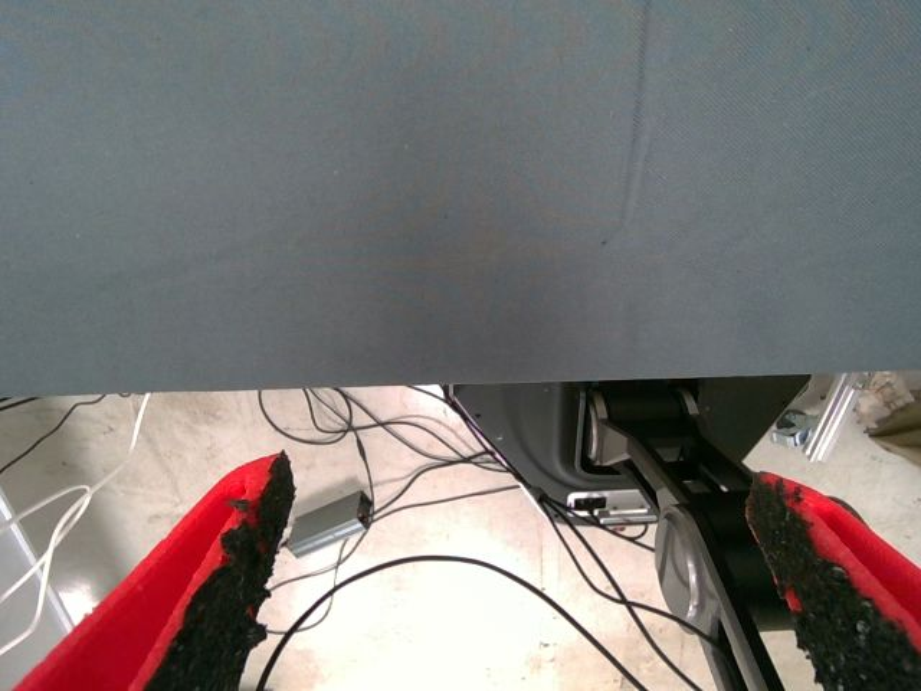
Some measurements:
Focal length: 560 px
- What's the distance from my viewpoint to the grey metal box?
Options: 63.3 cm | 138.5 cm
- 138.5 cm
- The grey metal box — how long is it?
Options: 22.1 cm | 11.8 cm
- 22.1 cm
